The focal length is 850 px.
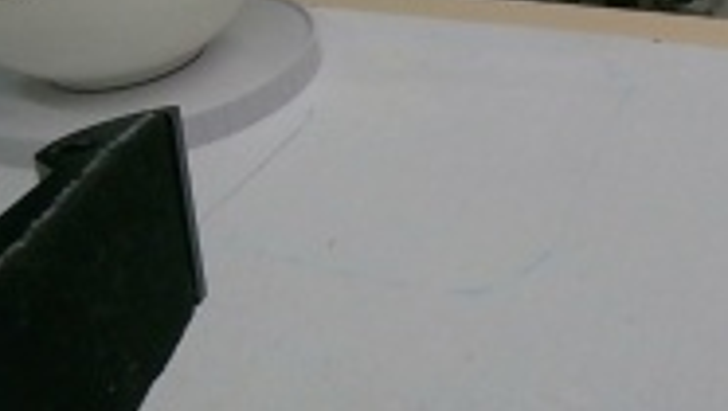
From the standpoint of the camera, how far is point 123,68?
38.2 cm

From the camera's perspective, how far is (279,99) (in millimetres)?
393

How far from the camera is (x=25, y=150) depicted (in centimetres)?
37.7

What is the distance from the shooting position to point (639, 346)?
0.24 m

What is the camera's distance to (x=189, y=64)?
41.2 cm

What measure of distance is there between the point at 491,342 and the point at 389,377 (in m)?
0.03

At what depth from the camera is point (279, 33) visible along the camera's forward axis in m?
0.43

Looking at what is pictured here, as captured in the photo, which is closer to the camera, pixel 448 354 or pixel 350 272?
pixel 448 354

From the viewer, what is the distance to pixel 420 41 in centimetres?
43.3

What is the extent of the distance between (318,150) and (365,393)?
13.5cm

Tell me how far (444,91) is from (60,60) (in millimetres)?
162

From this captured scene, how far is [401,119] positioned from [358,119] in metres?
0.02

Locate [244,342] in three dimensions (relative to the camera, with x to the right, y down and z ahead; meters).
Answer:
(-0.034, 0.041, 0.273)

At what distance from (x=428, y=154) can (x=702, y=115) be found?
4.56 inches

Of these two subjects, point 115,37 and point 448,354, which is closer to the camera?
point 448,354

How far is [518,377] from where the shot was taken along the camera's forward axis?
0.24m

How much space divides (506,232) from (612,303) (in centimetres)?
4.9

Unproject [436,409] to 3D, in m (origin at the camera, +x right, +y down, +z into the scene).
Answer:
(0.021, 0.055, 0.239)

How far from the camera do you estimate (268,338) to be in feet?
0.90

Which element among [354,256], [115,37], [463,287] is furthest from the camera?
[115,37]

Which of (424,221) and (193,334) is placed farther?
(424,221)

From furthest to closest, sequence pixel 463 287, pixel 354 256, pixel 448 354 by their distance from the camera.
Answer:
pixel 354 256
pixel 463 287
pixel 448 354

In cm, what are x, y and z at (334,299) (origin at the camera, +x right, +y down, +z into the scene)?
(-0.8, 2.9, 28.3)
